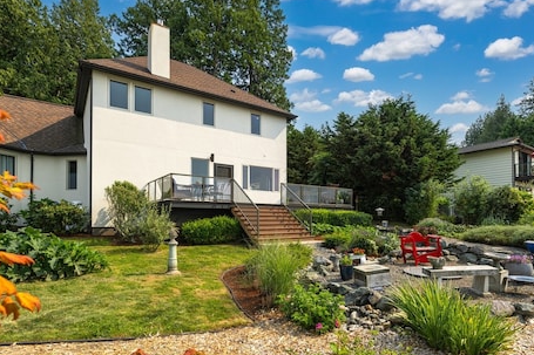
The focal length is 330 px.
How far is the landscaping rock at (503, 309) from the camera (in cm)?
485.2
